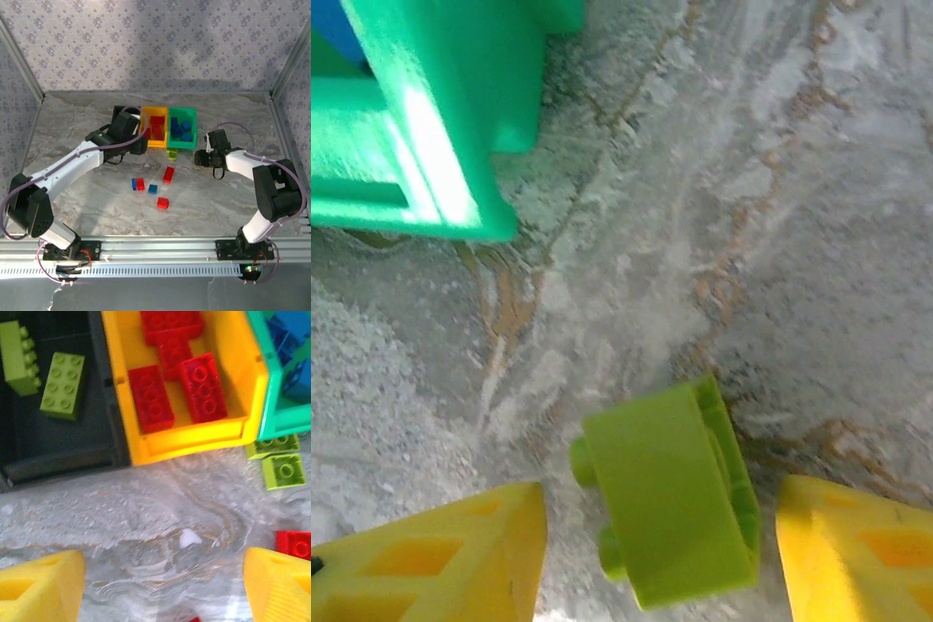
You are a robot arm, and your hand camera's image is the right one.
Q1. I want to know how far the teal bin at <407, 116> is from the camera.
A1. 7.5 cm, roughly.

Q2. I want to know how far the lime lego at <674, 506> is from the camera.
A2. 7.7 cm, roughly.

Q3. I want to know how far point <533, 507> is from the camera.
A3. 8.7 cm, roughly.

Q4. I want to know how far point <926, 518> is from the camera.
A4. 6.9 cm, roughly.

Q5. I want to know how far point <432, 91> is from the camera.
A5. 7.1 cm, roughly.

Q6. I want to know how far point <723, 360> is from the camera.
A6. 10.7 cm, roughly.

